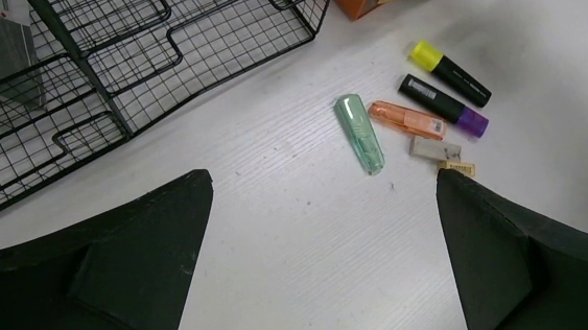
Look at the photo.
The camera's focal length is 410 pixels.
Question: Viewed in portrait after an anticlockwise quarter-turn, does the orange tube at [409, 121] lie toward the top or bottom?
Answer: top

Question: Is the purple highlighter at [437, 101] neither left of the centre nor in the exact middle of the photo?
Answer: yes

